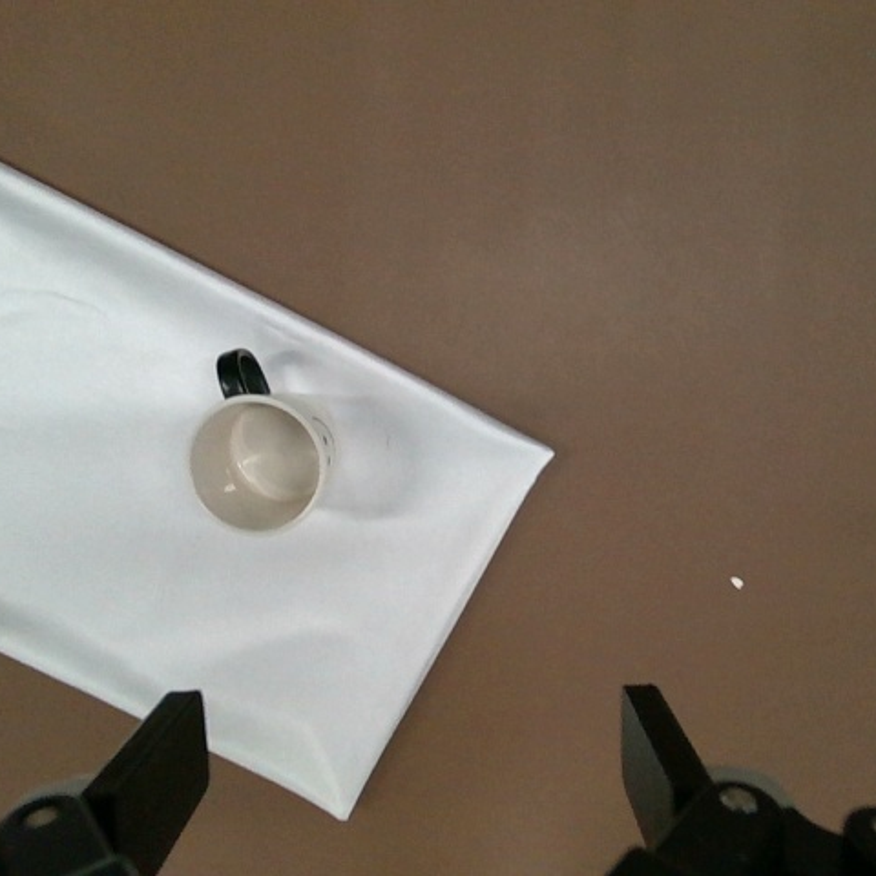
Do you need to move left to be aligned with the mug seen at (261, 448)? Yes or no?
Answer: yes
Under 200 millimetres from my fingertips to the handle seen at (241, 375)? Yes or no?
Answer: no
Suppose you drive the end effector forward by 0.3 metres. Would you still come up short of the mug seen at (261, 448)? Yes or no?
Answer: yes
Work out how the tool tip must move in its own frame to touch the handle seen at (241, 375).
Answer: left 137 millimetres, up 67 millimetres and forward 330 millimetres
